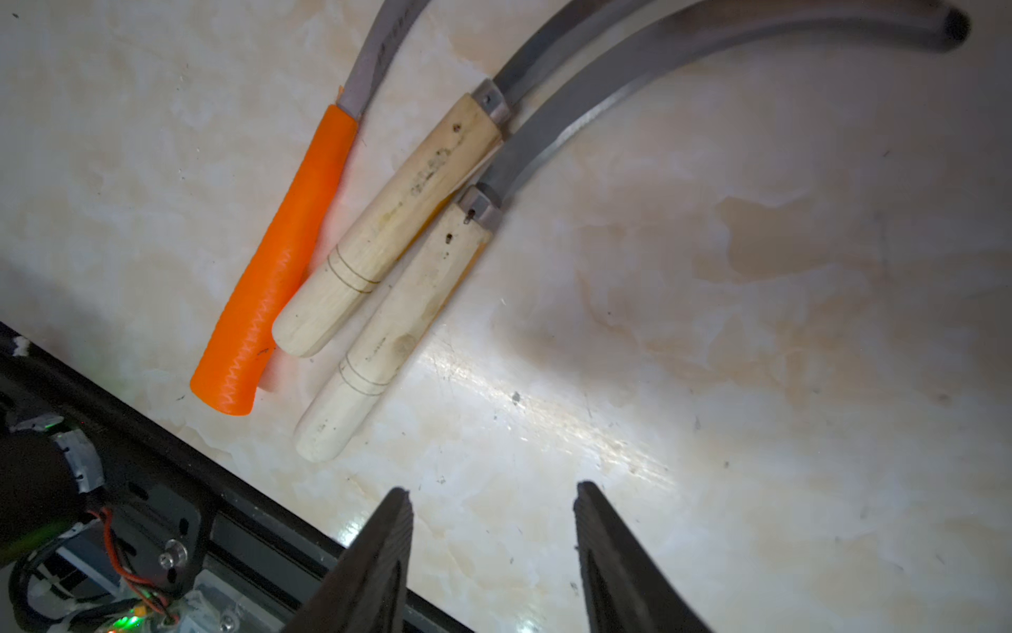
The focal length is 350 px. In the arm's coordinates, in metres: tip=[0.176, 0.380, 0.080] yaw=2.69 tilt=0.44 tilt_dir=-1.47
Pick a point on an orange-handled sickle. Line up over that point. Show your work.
Orange-handled sickle: pixel (280, 263)
Spot straight below the gripper: (533, 409)
Gap right in the image ≈ -0.116 m
Gap up in the image ≈ 0.063 m
Image right, in the arm's axes = (cos(yaw), sin(yaw)) = (cos(2.69), sin(2.69)) = (-0.900, 0.436)
Image up, in the arm's axes = (-sin(yaw), cos(yaw)) = (-0.436, -0.900)
Move = gap right × image right + gap up × image up = -0.116 × (-0.900, 0.436) + 0.063 × (-0.436, -0.900) = (0.077, -0.107) m
New position = tip + move = (0.176, 0.380) + (0.077, -0.107) = (0.253, 0.273) m
Length of the move = √(0.077² + (-0.107)²) = 0.132 m
Already lined up (within 0.02 m)? 0.132 ≥ 0.02, so no
